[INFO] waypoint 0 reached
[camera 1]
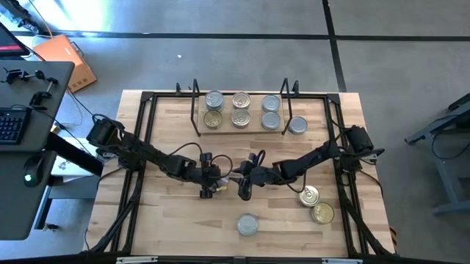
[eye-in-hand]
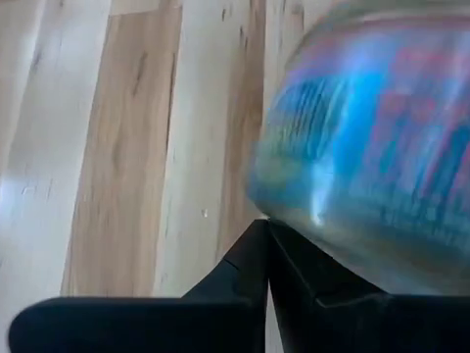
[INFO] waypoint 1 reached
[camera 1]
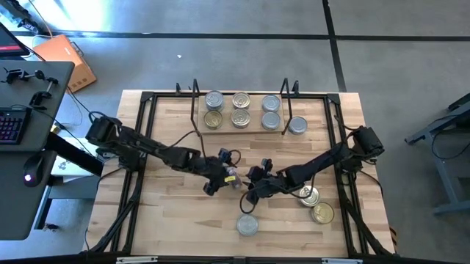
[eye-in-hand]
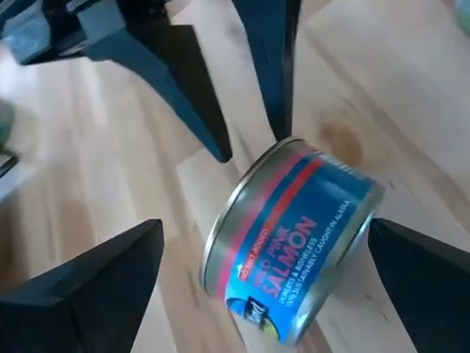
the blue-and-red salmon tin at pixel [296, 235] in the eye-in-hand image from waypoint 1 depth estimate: 10.6 cm
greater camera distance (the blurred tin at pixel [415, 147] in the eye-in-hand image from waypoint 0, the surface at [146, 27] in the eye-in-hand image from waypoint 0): the surface at [146, 27] in the eye-in-hand image from waypoint 0
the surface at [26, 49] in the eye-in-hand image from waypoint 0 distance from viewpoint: 18.2 cm
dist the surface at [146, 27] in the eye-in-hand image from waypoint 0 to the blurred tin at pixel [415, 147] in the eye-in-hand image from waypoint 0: 14.6 cm
